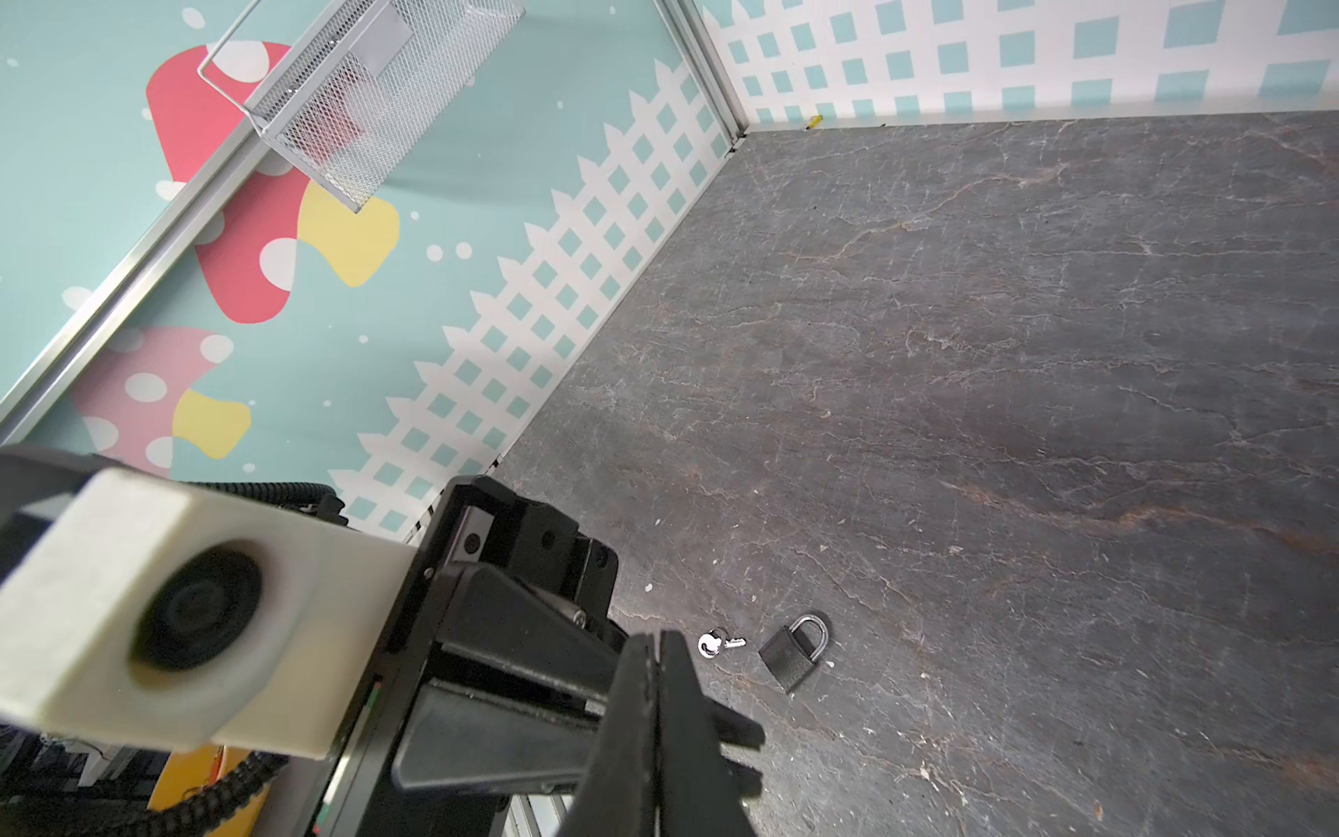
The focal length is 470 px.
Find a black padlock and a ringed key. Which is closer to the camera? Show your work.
Black padlock: pixel (793, 654), depth ≈ 33.2 cm
Ringed key: pixel (717, 644), depth ≈ 37.4 cm
Comparison: 33.2 < 37.4
Closer: black padlock
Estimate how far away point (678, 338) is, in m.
0.595
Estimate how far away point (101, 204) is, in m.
0.453
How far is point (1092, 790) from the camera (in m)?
0.236
